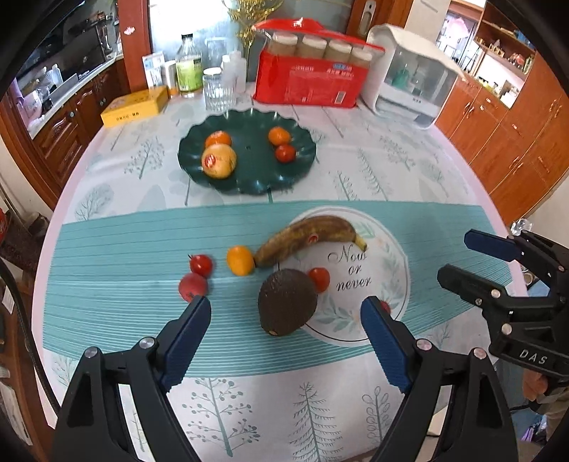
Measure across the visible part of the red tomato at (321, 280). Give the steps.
Real size ≈ 2.9 cm
Opposite edges: (315, 268), (326, 289)
Apparent size = √((326 − 315)² + (289 − 268)²) = 24 px
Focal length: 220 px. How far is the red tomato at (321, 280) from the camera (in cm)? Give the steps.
Distance from the camera = focal length × real size / apparent size = 220 × 2.9 / 24 = 26.6 cm
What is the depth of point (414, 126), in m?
0.548
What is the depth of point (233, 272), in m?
0.246
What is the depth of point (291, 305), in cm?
19.8
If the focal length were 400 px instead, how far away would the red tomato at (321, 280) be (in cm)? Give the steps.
Distance from the camera = focal length × real size / apparent size = 400 × 2.9 / 24 = 48.3 cm
